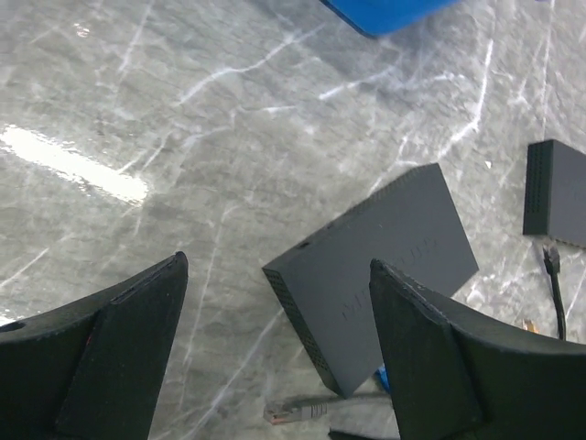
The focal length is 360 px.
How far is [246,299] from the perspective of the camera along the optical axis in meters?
0.229

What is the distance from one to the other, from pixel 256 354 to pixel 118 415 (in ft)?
0.472

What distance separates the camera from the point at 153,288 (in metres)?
0.114

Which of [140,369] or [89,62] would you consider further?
[89,62]

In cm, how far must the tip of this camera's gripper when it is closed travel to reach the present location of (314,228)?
10.8

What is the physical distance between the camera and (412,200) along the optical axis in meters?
0.264

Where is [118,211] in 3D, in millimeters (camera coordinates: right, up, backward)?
(-95, 6, -197)

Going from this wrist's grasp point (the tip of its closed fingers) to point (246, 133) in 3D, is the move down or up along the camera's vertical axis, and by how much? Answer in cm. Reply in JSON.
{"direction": "up", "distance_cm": 7.5}

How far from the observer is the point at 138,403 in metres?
0.105

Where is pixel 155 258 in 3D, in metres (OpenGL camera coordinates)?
(-0.078, -0.020, -0.205)

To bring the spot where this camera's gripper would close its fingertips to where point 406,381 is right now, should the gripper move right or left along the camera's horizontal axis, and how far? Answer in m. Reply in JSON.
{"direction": "right", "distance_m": 0.039}

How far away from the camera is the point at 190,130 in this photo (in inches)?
8.52

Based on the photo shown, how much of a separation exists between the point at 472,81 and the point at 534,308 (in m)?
0.243

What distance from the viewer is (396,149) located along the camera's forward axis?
293 mm

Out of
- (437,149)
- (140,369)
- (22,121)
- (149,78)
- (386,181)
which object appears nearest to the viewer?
(140,369)

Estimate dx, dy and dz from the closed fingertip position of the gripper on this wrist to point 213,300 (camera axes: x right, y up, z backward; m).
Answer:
(-0.042, -0.030, -0.070)

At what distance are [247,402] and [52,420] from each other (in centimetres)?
17.5

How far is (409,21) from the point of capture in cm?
25.2

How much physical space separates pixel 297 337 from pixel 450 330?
7.06 inches

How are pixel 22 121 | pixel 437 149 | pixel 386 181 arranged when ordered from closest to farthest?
1. pixel 22 121
2. pixel 386 181
3. pixel 437 149

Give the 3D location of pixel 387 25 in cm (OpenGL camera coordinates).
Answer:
(7.0, 14.3, -25.8)

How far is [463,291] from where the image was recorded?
1.064 ft

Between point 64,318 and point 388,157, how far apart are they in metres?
0.256

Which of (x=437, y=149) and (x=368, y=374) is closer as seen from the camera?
(x=368, y=374)

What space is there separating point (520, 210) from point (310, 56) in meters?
0.273

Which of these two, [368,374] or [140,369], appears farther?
[368,374]

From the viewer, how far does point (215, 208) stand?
222 mm
